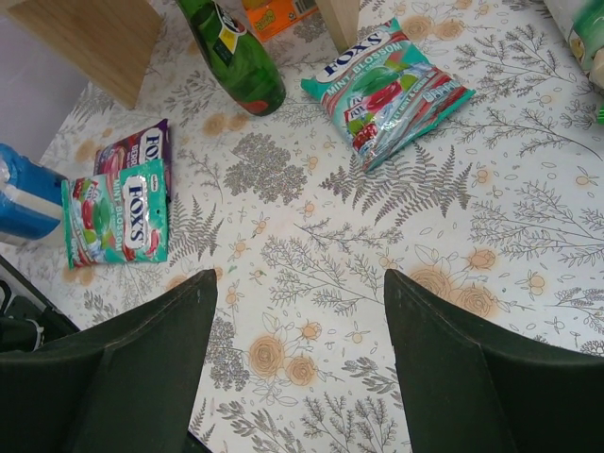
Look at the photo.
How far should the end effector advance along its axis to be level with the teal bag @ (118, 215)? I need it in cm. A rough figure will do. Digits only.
25

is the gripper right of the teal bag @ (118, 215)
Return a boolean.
true

